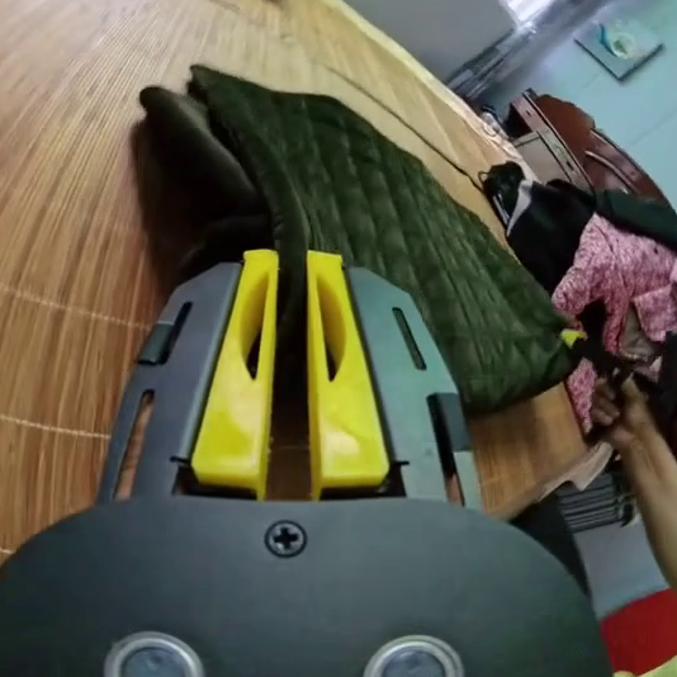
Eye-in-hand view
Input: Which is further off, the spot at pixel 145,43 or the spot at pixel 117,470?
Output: the spot at pixel 145,43
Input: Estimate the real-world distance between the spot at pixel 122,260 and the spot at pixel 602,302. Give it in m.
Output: 0.888 meters
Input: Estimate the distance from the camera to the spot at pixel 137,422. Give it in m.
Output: 0.069 meters
